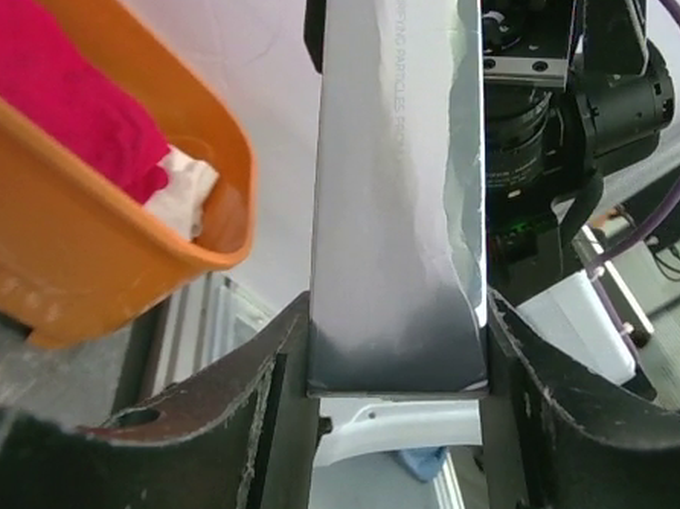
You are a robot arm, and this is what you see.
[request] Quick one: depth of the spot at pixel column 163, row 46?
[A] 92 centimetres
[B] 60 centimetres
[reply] [B] 60 centimetres
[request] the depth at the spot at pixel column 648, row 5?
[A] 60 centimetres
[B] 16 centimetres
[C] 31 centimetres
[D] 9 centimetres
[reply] [A] 60 centimetres
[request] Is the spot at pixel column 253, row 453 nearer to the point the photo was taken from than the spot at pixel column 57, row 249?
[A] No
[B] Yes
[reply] [B] Yes
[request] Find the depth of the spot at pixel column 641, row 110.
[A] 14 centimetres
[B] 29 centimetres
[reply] [B] 29 centimetres
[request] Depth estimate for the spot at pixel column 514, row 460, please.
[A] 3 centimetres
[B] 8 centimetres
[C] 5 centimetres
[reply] [B] 8 centimetres
